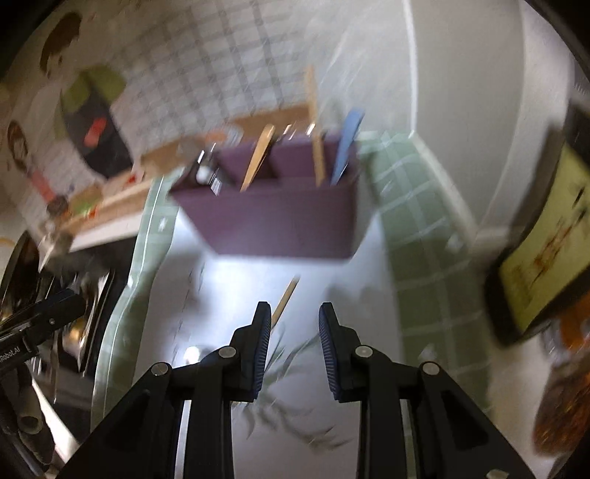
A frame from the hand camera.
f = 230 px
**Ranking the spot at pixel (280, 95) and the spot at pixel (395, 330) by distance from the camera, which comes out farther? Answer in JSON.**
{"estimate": "spot at pixel (280, 95)"}

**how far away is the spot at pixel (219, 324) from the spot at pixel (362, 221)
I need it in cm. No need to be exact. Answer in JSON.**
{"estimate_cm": 20}

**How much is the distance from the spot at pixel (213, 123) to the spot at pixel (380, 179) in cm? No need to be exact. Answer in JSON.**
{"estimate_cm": 25}

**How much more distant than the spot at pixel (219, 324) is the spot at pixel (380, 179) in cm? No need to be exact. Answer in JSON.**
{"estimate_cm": 4}

